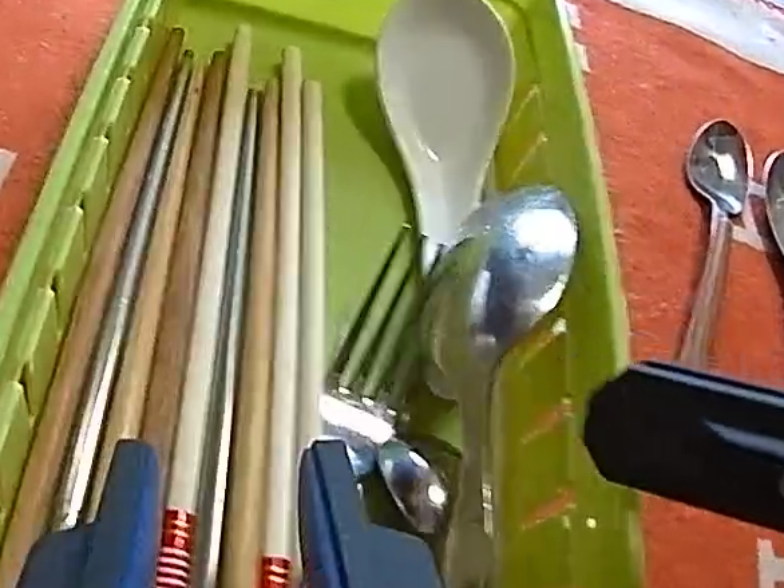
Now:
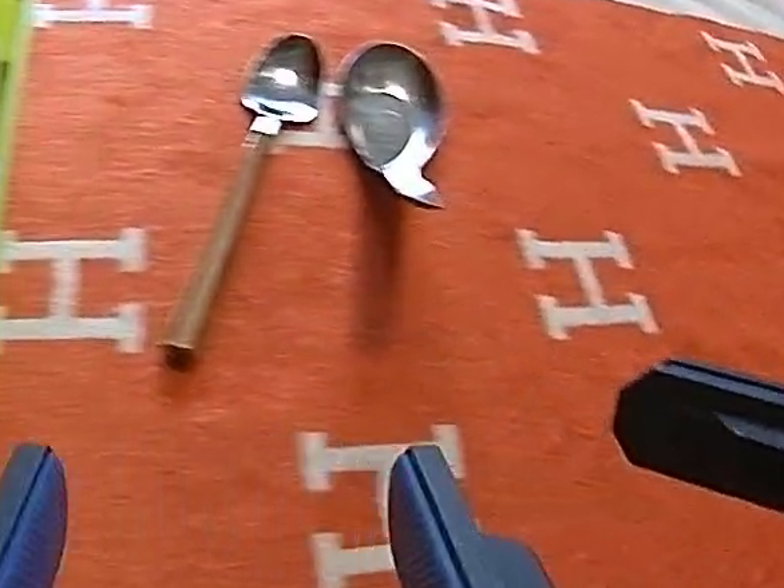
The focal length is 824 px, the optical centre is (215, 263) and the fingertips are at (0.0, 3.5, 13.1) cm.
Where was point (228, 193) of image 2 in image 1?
[695, 276]
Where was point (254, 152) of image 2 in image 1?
[718, 238]
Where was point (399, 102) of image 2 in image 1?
out of view
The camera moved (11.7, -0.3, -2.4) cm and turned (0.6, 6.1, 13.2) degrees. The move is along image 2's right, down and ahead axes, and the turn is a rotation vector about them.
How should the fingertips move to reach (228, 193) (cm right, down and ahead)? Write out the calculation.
Match in image 1: (695, 276)
Lens distortion: too large to triangulate
Estimated depth ≈ 25.7 cm
Right of the camera = (x - centre x) * depth / focal length = (228 - 215) * 25.7 / 824 = 0.4 cm
Down from the camera = (y - centre y) * depth / focal length = (193 - 263) * 25.7 / 824 = -2.2 cm
From the fingertips = (right, down, depth) - fingertips = (0.4, -2.2, 25.7) - (0.0, 3.5, 13.1) = (0.4, -5.7, 12.6) cm
If I closed now, would that point be between the fingertips? no
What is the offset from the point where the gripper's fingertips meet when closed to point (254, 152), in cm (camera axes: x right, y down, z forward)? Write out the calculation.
Match in image 1: (718, 238)
Lens distortion: too large to triangulate
Estimated depth ≈ 26.7 cm
Right of the camera = (x - centre x) * depth / focal length = (254 - 215) * 26.7 / 824 = 1.3 cm
Down from the camera = (y - centre y) * depth / focal length = (152 - 263) * 26.7 / 824 = -3.6 cm
From the fingertips = (right, down, depth) - fingertips = (1.3, -3.6, 26.7) - (0.0, 3.5, 13.1) = (1.3, -7.1, 13.6) cm
If I closed now, would that point be between the fingertips? no
